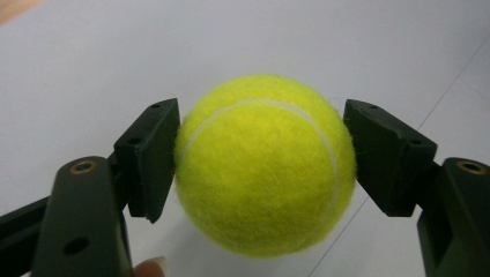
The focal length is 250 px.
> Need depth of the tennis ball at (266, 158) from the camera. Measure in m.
It's roughly 0.081 m from the lens.
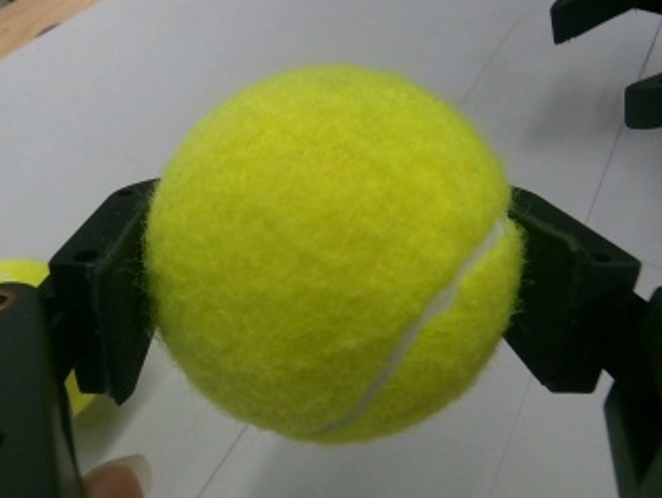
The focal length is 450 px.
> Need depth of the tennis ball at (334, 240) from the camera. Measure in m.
It's roughly 0.067 m from the lens.
